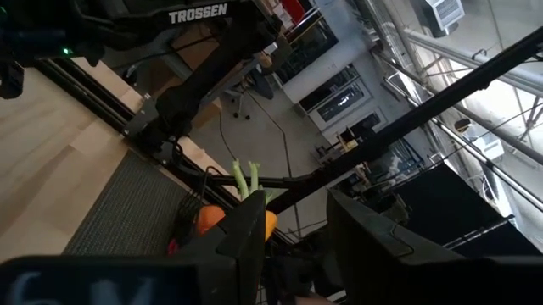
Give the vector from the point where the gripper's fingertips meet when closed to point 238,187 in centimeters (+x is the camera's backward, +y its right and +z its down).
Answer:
(-55.8, -9.3, 6.0)

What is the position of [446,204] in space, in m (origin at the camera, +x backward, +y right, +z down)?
(-2.430, 1.547, 0.442)

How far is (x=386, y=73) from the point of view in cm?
522.0

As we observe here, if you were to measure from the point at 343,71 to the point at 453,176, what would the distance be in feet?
10.643

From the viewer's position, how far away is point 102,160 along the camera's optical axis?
21.17 inches

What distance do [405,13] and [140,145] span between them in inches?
197.00

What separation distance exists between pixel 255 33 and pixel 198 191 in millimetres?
421

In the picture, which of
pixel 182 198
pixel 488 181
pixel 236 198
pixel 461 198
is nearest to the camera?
pixel 182 198

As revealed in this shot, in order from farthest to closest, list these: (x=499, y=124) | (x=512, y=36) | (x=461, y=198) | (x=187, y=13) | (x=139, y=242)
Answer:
(x=499, y=124) > (x=512, y=36) > (x=461, y=198) > (x=139, y=242) > (x=187, y=13)

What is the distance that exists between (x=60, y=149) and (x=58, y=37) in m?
0.245

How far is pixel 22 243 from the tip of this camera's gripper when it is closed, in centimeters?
43.5

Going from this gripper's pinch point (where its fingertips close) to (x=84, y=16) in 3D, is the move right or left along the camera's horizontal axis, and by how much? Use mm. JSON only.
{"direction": "left", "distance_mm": 218}

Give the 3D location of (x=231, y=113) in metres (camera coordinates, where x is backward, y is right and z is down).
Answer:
(-3.482, -0.530, -0.532)

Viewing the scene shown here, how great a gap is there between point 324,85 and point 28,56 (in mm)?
5265

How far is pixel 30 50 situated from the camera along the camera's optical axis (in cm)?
31.4

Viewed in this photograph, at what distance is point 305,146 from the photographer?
5006mm

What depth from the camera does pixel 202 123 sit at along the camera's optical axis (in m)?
2.544

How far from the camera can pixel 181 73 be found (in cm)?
197.4

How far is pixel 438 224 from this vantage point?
2.377 m

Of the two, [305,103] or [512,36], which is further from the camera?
[305,103]

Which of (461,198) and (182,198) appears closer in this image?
(182,198)

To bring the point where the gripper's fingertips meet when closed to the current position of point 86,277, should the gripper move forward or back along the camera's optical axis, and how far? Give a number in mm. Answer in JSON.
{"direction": "back", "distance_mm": 76}

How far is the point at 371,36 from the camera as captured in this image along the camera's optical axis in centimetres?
504.6

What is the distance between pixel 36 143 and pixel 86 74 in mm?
238

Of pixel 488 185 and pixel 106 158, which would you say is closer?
pixel 106 158

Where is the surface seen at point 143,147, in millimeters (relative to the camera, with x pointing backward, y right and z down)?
(-638, -301, -17)

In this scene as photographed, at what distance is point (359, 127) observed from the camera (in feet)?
17.442
